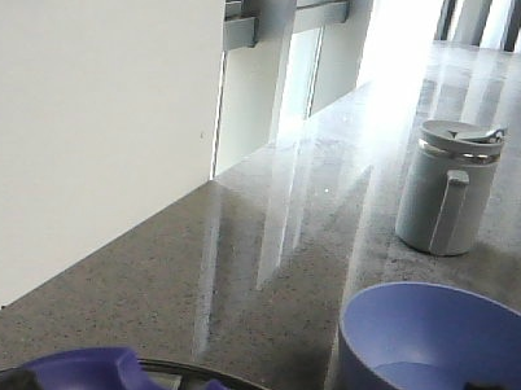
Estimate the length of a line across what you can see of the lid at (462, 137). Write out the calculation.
Physical size ≈ 7.9 cm
Endpoints: (422, 132), (503, 143)
Size in the image = √((503 − 422)² + (143 − 132)²) = 82 px
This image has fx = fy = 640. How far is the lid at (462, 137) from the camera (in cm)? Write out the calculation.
Distance = focal length × physical size / size in the image = 640 × 7.9 / 82 = 61.7 cm
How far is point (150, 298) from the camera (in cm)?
53.6
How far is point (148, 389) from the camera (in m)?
0.16
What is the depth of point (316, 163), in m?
0.89
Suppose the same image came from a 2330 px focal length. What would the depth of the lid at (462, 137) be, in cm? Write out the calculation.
Distance = focal length × physical size / size in the image = 2330 × 7.9 / 82 = 224.5 cm
